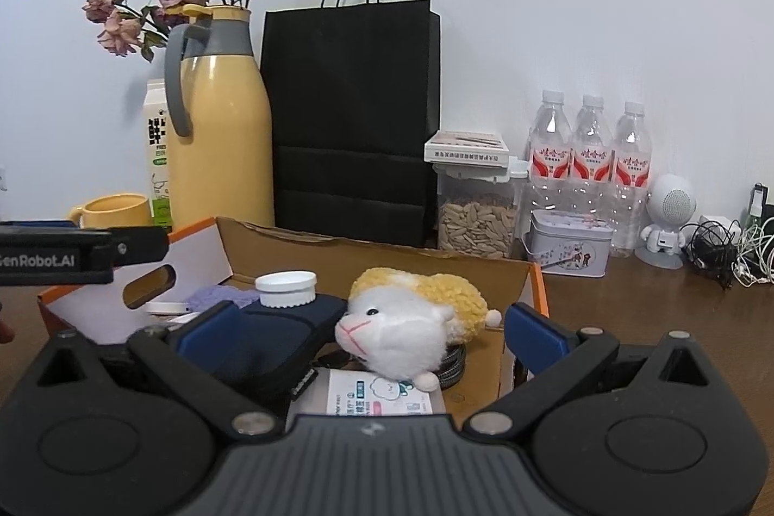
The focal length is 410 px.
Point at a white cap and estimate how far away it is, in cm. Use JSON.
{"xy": [287, 288], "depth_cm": 25.2}
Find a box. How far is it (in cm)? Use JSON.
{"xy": [570, 244], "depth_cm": 45.3}
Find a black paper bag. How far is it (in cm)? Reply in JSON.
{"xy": [350, 78], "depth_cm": 51.3}
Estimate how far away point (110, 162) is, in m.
0.84
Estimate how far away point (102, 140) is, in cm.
82.8
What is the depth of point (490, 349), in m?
0.32
